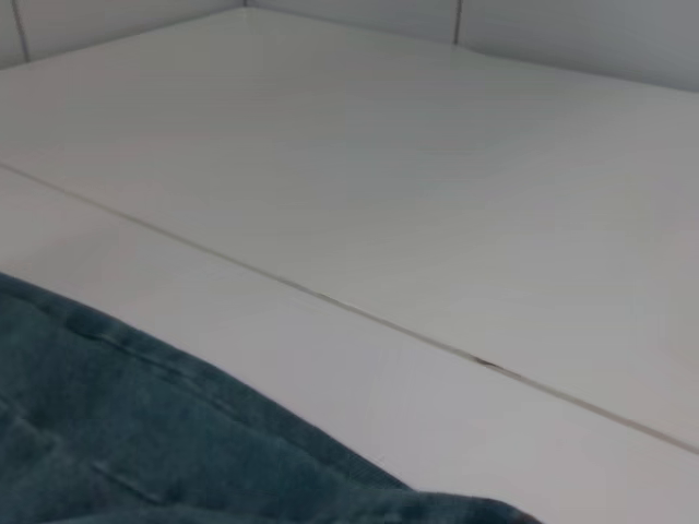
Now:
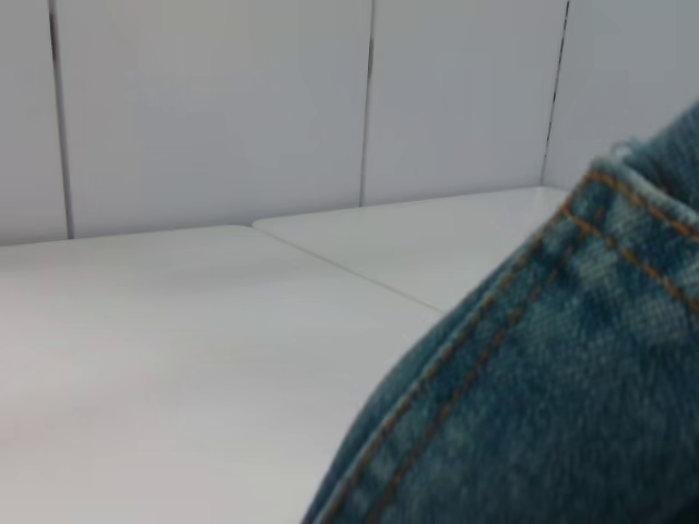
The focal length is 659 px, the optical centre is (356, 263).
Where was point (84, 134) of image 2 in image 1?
out of view
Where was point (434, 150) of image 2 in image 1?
out of view
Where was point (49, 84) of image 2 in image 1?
out of view
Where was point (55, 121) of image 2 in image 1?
out of view
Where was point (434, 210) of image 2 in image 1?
[107, 60]
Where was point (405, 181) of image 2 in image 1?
[68, 30]
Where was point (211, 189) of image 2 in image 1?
out of view
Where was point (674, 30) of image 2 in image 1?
out of view
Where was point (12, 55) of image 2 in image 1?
out of view
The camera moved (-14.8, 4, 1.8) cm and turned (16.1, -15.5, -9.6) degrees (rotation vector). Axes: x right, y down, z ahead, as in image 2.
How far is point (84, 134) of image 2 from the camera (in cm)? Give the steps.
Same point in image 1: out of view, so can't triangulate
Depth ≈ 64.6 cm
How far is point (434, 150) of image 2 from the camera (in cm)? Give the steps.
Same point in image 1: out of view, so can't triangulate
Depth ≈ 91.6 cm
